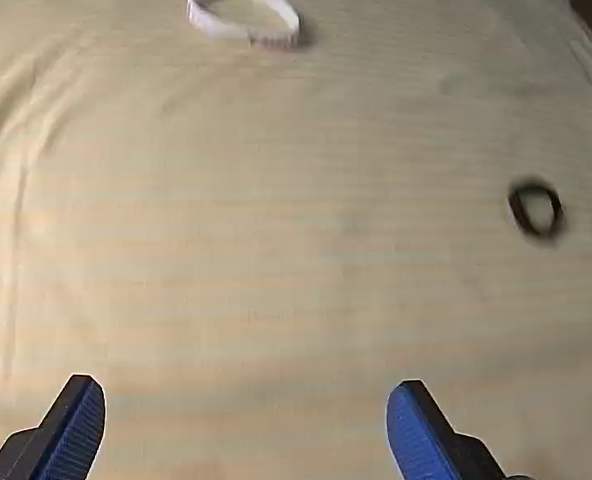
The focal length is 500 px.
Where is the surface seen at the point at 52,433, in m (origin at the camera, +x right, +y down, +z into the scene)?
(-0.046, 0.037, 0.083)

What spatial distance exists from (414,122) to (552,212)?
0.313 ft

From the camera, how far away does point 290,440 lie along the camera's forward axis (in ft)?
0.575

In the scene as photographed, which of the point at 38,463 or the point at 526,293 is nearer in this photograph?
the point at 38,463

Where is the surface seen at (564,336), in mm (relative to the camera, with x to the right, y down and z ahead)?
(136, 47, 225)

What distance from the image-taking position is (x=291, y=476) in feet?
0.554

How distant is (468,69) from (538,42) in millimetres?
117

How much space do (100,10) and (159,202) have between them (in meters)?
0.156

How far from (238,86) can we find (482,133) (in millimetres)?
146

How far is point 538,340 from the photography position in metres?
0.220

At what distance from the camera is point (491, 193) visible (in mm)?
261

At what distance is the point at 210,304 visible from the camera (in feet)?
0.639

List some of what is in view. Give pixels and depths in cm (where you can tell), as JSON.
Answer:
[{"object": "black hair band", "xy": [535, 207]}, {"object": "white tape ring", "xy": [242, 15]}, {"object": "yellow striped cloth", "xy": [199, 248], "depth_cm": 20.6}]

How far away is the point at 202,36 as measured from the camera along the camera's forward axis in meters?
0.276

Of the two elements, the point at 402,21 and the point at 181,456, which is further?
the point at 402,21

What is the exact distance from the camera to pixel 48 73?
9.43 inches

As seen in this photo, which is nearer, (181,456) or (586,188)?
(181,456)

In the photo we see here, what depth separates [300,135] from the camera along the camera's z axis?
25.0cm
